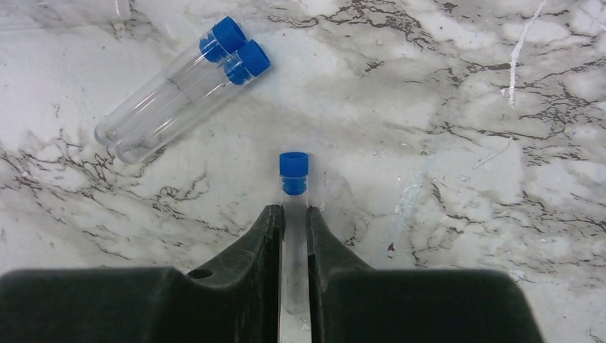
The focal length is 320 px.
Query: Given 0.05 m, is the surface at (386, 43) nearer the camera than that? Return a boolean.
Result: false
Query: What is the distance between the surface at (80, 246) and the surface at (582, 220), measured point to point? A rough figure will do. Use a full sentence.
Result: Between the surface at (80, 246) and the surface at (582, 220), the distance is 0.25 m.
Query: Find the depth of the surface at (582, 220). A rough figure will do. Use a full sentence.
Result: The camera sees the surface at (582, 220) at a depth of 0.14 m.
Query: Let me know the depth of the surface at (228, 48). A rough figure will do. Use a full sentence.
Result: The depth at the surface at (228, 48) is 0.13 m.
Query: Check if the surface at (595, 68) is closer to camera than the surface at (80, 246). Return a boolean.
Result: true
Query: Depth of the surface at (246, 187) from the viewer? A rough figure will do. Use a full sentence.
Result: The camera's distance to the surface at (246, 187) comes out to 0.15 m.
